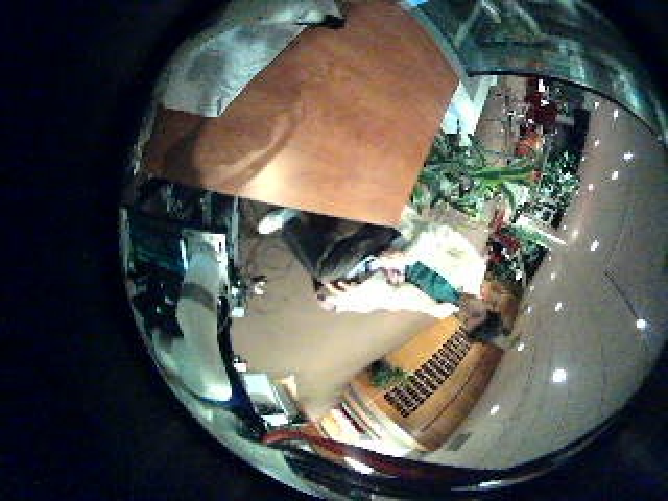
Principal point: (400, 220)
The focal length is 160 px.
Question: I'd like to know which is nearer the camera: pixel (x=264, y=236) or pixel (x=305, y=282).
(A) pixel (x=305, y=282) (B) pixel (x=264, y=236)
Answer: (B) pixel (x=264, y=236)

Question: Report the depth difference of pixel (x=499, y=297) with respect to pixel (x=435, y=351).
(A) 1.7 ft (B) 3.2 ft (C) 6.1 ft
Answer: (C) 6.1 ft

Question: Give me the range from the camera to pixel (x=374, y=211).
(A) 0.7 ft (B) 0.4 ft (C) 1.4 ft
Answer: (C) 1.4 ft

Question: How far off is pixel (x=531, y=209) from whoever took this picture?
(A) 6.9 ft (B) 13.4 ft
Answer: (B) 13.4 ft

Question: Calculate the distance from pixel (x=305, y=282) to pixel (x=499, y=297).
(A) 40.1 ft (B) 24.0 ft
Answer: (B) 24.0 ft

